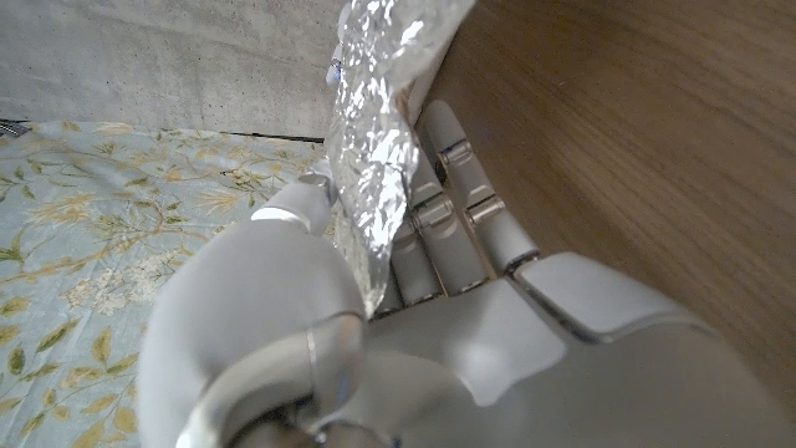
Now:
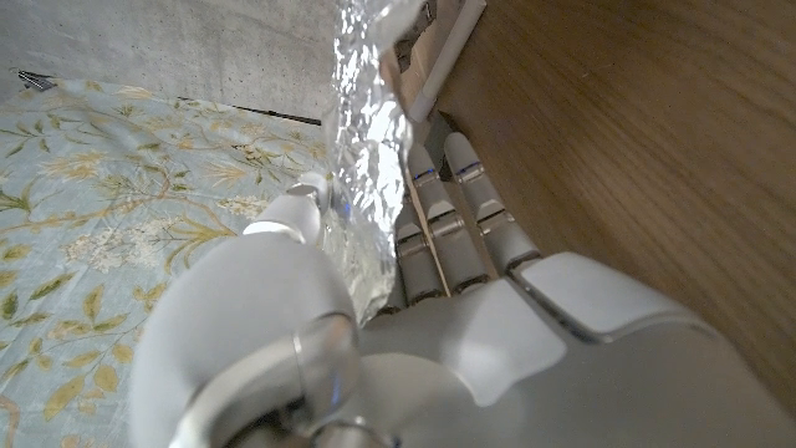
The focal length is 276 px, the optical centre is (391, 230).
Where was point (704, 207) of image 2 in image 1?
[676, 192]
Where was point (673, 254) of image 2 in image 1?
[655, 235]
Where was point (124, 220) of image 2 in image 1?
[123, 260]
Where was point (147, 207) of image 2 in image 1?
[143, 243]
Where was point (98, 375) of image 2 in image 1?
[117, 418]
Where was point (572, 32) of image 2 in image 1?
[545, 45]
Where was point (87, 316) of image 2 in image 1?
[98, 361]
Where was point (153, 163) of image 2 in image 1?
[143, 198]
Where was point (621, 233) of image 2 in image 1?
[608, 221]
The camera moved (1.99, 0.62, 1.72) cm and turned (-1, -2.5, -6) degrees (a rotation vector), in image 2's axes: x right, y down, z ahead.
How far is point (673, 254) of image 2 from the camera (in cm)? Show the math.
In image 1: (655, 235)
Lens distortion: small
With the camera's turn undone = (655, 235) rotated by (1, 2.5, 6) degrees = (677, 260)
Shift in y = 260 − 254 = 6 px, too small to triangulate
Depth by eye ≈ 16.4 cm
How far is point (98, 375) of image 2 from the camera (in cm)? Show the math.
In image 1: (117, 418)
Lens distortion: small, but non-square pixels can throw off triangulation
Depth by eye ≈ 34.3 cm
